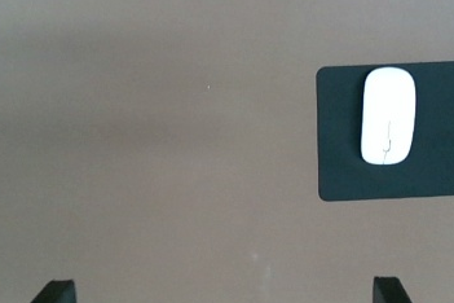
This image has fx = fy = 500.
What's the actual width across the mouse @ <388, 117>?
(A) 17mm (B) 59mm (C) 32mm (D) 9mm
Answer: B
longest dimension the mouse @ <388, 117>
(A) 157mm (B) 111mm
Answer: B
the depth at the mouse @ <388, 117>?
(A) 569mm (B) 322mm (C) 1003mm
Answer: A
